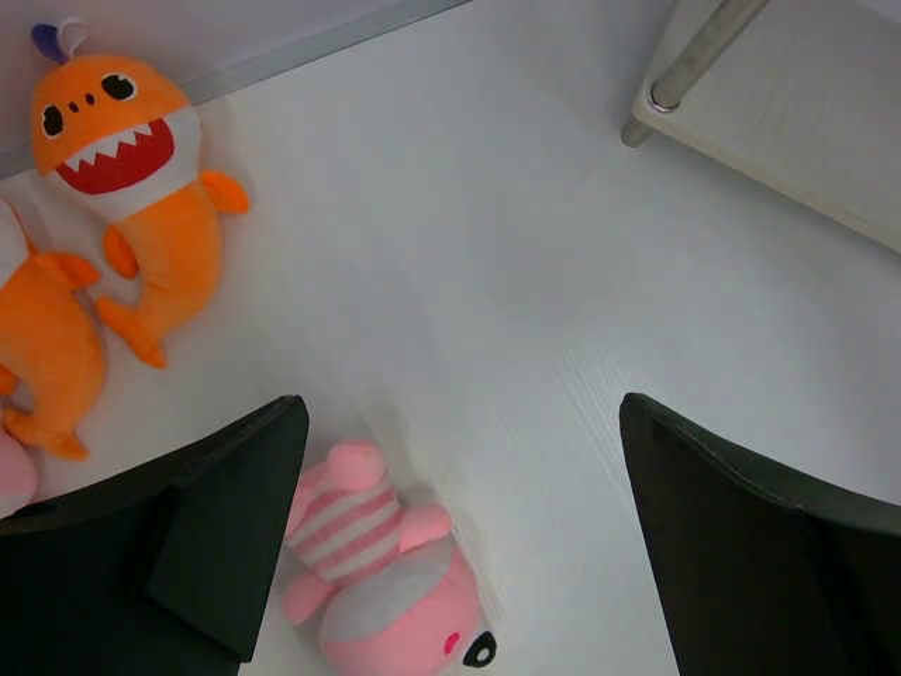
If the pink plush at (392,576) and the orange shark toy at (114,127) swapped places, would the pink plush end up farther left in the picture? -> Yes.
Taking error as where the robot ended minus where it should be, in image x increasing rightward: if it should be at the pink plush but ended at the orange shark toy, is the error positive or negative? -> Negative.
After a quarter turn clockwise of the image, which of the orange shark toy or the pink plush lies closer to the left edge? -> The pink plush.
